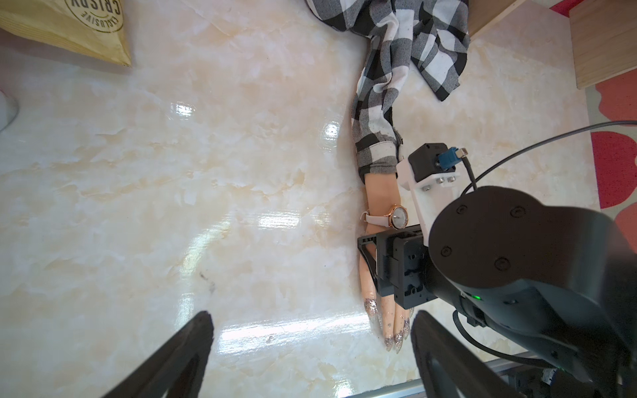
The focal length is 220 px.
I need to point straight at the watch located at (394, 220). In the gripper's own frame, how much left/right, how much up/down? Right: 9.6 cm, then down: 6.0 cm
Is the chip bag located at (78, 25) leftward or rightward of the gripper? Left
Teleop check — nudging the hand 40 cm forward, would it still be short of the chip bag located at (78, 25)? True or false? False
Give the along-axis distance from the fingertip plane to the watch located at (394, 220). 16.8 cm
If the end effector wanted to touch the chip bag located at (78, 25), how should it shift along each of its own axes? Left: 23.2 cm, then up: 12.9 cm, then forward: 20.1 cm
